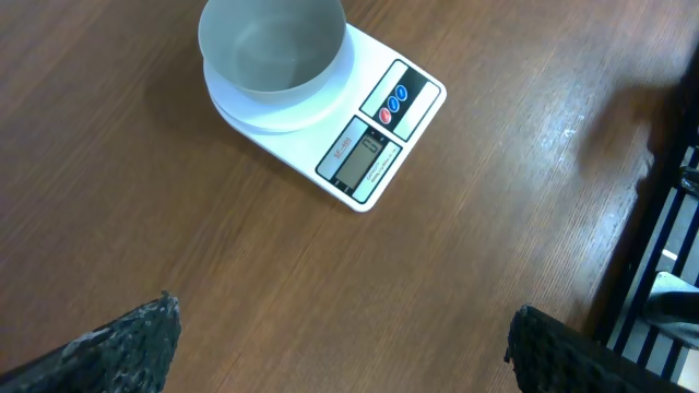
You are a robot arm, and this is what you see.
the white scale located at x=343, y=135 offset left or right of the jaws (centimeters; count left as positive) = +0.6
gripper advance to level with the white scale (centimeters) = 25.1
